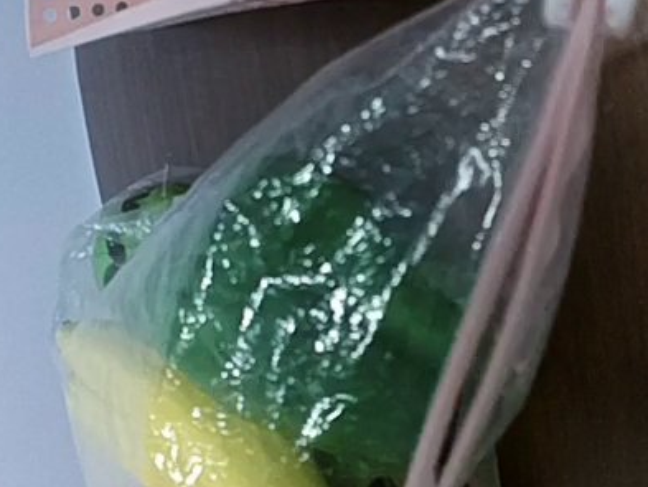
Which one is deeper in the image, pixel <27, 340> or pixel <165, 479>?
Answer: pixel <27, 340>
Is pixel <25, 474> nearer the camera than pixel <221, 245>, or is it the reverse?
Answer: pixel <221, 245>
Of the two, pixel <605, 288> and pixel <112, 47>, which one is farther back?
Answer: pixel <112, 47>
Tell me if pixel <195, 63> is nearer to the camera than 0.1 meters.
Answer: no
